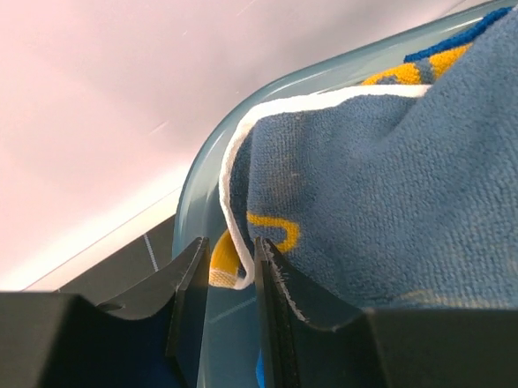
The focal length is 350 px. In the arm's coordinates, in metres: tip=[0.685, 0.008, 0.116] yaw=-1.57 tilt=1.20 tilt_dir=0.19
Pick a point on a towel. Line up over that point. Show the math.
Towel: pixel (423, 70)
Where the gripper would land: (234, 250)
Error right in the image ≈ 0.082 m
Error up in the image ≈ 0.057 m
Image right, in the arm's axes = (cos(yaw), sin(yaw)) = (cos(-1.57), sin(-1.57)) = (0.001, -1.000)
Image up, in the arm's axes = (-sin(yaw), cos(yaw)) = (1.000, 0.001)
Move = error right × image right + error up × image up = 0.082 × (0.001, -1.000) + 0.057 × (1.000, 0.001) = (0.057, -0.082) m
Goal = tip + move = (0.685, 0.008) + (0.057, -0.082) = (0.742, -0.074) m
Length of the move = √(0.057² + (-0.082)²) = 0.100 m
Lined up before moving (within 0.02 m)? 0.100 ≥ 0.02, so no
